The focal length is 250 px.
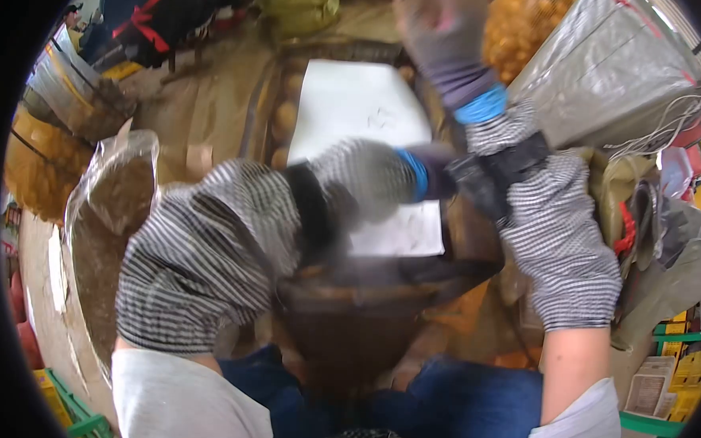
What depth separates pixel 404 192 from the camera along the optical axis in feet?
0.632

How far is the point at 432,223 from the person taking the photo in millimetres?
421

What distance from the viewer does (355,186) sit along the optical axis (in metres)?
0.179

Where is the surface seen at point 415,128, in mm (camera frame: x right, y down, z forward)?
(136, -195, 487)

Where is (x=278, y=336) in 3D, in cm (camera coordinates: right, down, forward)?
(-17.5, 27.6, 51.4)

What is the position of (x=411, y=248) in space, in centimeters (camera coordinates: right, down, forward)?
(10.4, 5.1, 40.4)

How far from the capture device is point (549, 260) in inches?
6.41

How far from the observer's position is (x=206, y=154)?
0.412 metres

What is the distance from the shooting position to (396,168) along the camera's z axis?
18.8cm

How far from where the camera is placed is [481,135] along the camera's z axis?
18.1cm

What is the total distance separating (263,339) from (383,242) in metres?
0.387

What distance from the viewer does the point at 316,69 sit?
0.490 meters

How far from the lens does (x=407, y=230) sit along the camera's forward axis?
16.52 inches
